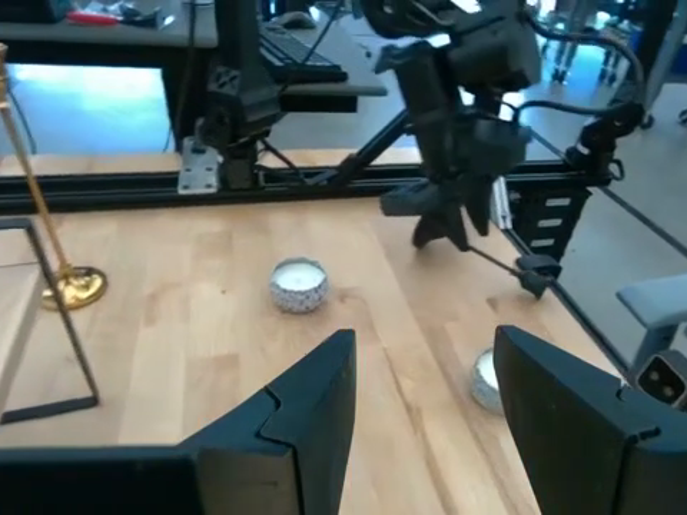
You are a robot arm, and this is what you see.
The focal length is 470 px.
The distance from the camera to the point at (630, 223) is 2.491m.
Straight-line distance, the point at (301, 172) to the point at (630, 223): 2.440m.
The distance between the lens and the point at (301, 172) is 0.729m.
